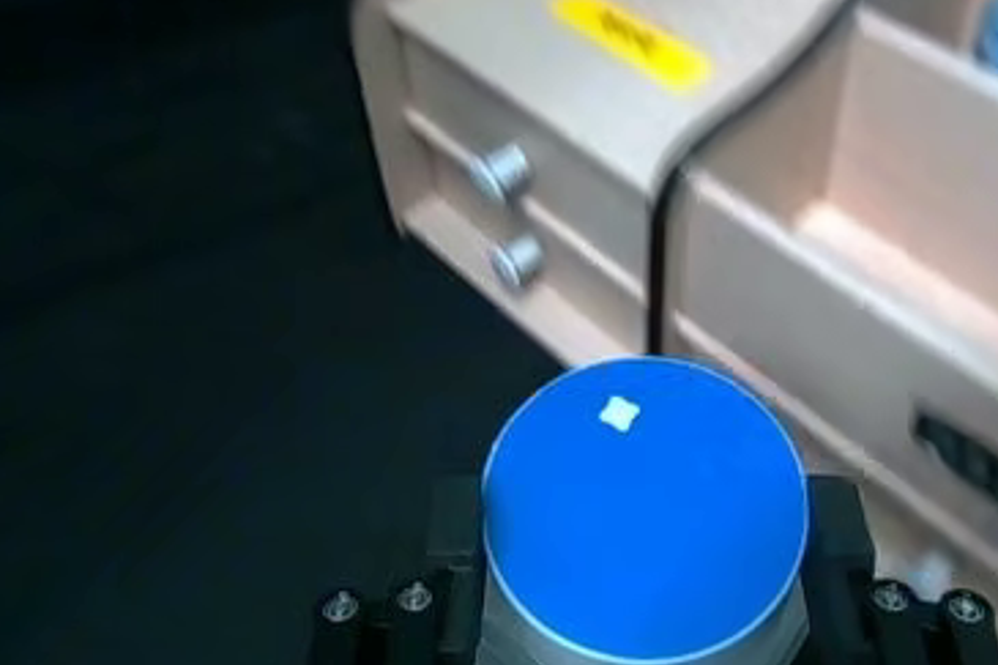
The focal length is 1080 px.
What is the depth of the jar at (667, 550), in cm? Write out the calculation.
Actual span: about 4.4 cm
Edge pixels: (485, 550), (805, 550)
Span in the image = 805 - 485 = 320 px
Depth = focal length * actual span / span in the image = 1080 * 4.4 / 320 = 14.8 cm
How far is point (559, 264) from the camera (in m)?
0.303
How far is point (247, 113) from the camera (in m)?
0.392
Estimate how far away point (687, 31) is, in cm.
28.6
